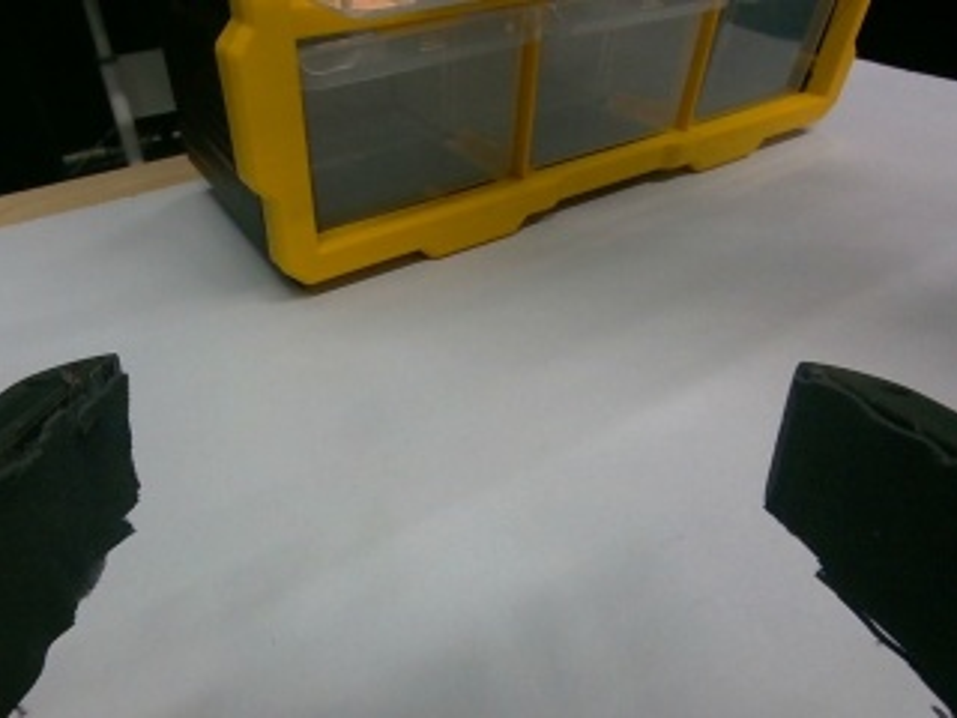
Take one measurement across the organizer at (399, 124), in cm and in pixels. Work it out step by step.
Real span ≈ 34.5 cm
Edge pixels: (186, 142), (761, 142)
Span in the image = 761 − 186 = 575 px
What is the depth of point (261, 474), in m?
0.220
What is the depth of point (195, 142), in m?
0.353
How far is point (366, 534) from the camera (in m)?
0.201
